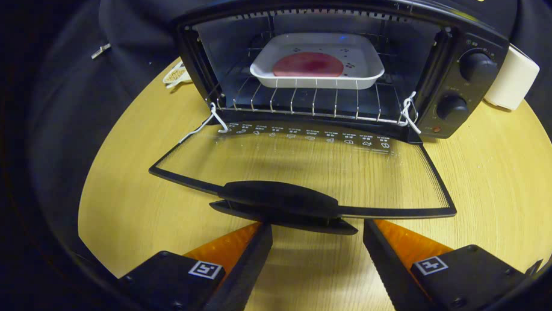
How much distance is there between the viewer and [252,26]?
259 millimetres

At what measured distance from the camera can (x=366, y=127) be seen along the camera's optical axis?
199 millimetres

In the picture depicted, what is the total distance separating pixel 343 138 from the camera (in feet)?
0.733

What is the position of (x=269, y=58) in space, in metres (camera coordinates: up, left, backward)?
(0.138, 0.013, -0.222)

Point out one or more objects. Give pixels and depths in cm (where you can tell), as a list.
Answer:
- black toaster oven (467, 88): 11.4 cm
- white tray (319, 68): 19.5 cm
- wire rack (313, 100)

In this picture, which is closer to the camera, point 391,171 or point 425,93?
point 425,93

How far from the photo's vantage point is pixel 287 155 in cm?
23.4

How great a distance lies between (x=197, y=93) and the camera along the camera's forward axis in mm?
356

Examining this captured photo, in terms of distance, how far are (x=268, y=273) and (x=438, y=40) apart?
0.991 ft

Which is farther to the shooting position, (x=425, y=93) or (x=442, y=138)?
(x=442, y=138)

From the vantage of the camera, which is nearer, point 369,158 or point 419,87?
point 419,87

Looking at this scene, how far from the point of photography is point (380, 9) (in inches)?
3.56

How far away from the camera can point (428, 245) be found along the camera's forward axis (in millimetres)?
80

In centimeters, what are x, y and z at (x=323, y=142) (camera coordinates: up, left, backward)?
(1.8, -5.7, -23.1)

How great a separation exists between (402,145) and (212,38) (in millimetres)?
273

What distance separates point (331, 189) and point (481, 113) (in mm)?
330

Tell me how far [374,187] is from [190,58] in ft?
0.854

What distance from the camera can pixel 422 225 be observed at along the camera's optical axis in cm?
15.2
